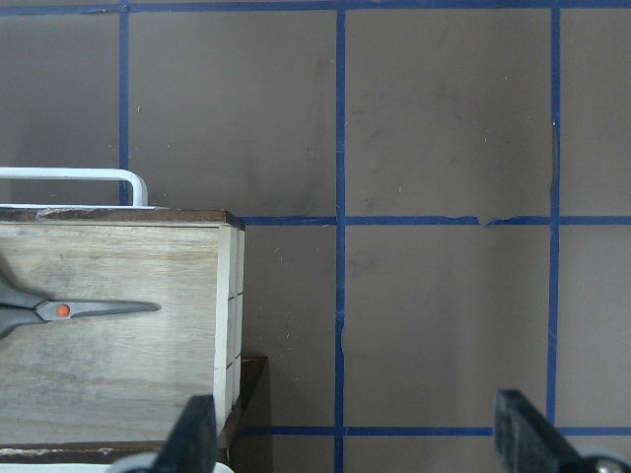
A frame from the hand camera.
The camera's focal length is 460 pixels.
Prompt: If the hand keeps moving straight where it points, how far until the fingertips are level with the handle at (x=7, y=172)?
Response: About 22.2 cm

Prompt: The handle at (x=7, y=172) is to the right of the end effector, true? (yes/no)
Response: No

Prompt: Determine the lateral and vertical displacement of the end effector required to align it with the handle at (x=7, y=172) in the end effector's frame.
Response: 26.9 cm left; 8.9 cm up

